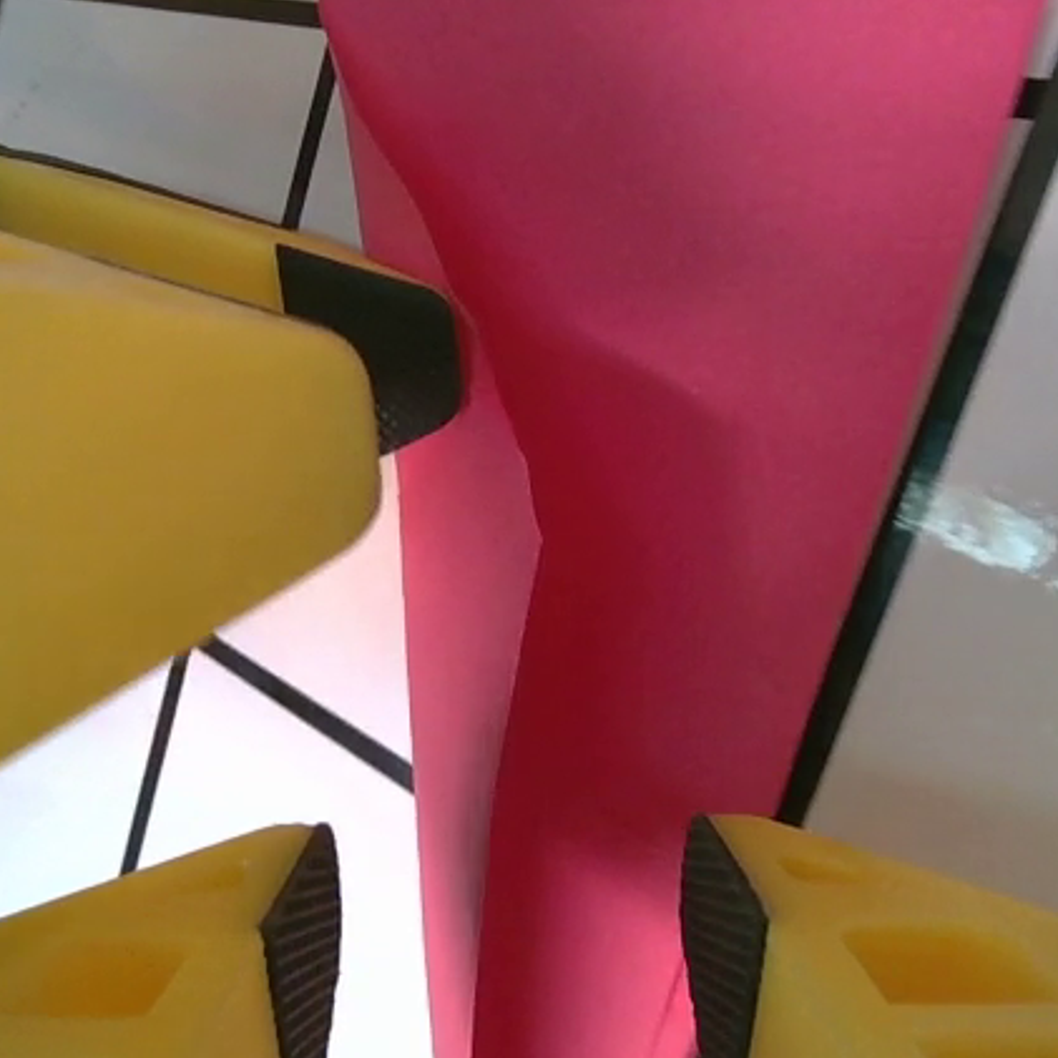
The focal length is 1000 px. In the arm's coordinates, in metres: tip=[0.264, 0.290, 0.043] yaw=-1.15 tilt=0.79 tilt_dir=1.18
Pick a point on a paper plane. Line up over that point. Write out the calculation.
Paper plane: at (692, 395)
Going straight down, the gripper lands at: (643, 814)
Offset right in the image ~ 0.008 m
Offset up in the image ~ 0.048 m
Image right, in the arm's axes = (cos(yaw), sin(yaw)) = (cos(-1.15), sin(-1.15)) = (0.408, -0.913)
Image up, in the arm's axes = (-sin(yaw), cos(yaw)) = (0.913, 0.408)
Move = offset right * image right + offset up * image up = 0.008 * (0.408, -0.913) + 0.048 * (0.913, 0.408) = (0.047, 0.012) m
Goal = tip + move = (0.264, 0.290) + (0.047, 0.012) = (0.311, 0.302) m
Distance to move = sqrt(0.047**2 + 0.012**2) = 0.049 m
Lined up to begin with (within 0.02 m)? 0.049 >= 0.02, so no
